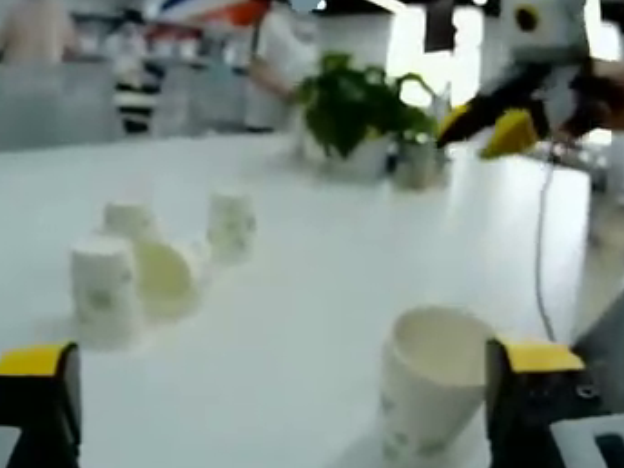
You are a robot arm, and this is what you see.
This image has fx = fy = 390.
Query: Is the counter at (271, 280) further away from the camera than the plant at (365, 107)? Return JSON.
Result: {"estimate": false}
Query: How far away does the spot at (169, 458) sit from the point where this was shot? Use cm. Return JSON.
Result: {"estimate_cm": 19.4}
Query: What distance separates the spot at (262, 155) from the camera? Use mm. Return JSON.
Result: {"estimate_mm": 1089}
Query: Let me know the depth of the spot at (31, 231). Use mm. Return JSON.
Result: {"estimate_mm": 426}
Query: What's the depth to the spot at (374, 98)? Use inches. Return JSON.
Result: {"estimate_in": 32.2}
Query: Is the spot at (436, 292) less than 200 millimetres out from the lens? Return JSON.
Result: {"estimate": false}
